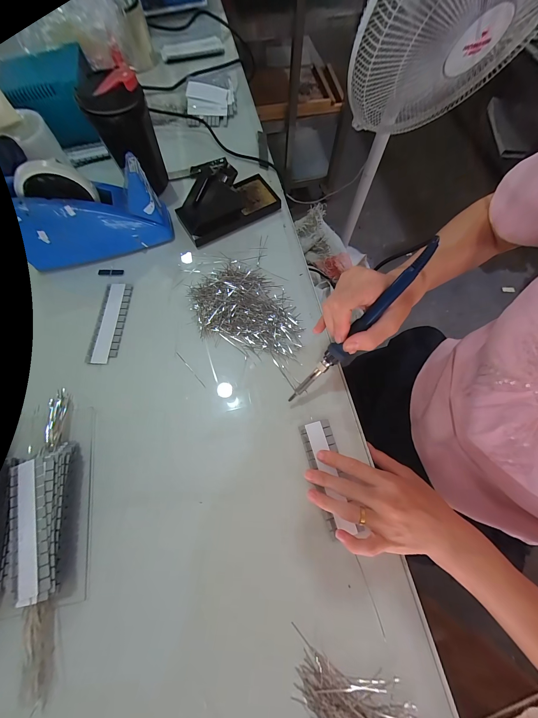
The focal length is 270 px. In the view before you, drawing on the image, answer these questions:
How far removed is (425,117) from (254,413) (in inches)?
34.58

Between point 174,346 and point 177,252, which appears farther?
point 177,252

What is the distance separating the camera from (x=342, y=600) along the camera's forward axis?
276 mm

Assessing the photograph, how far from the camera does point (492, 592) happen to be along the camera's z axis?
0.25m

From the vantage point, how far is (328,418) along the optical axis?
0.34m

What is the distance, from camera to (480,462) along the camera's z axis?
337mm

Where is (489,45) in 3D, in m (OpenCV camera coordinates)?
(0.407, -0.577, 0.493)

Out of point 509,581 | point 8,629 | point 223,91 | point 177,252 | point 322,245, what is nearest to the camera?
point 509,581

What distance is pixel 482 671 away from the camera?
1.877ft

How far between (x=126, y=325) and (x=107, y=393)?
0.10 meters

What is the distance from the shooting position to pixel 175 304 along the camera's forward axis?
1.305ft

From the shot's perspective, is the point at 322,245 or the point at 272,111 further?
the point at 272,111

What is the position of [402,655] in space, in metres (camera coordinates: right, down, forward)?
(0.129, 0.287, 0.259)

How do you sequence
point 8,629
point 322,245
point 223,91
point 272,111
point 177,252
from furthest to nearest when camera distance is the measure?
point 272,111 > point 322,245 > point 223,91 > point 177,252 > point 8,629

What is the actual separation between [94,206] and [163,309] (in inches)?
6.27

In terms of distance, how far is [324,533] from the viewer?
29.8 centimetres

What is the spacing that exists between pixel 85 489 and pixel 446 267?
52.0cm

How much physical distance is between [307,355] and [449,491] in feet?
0.85

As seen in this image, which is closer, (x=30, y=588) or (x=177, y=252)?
(x=30, y=588)

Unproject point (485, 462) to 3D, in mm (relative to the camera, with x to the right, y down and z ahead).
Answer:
(270, 129, 334)

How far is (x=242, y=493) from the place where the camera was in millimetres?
313

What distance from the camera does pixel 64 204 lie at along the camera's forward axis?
1.140 feet

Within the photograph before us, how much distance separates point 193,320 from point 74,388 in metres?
0.17
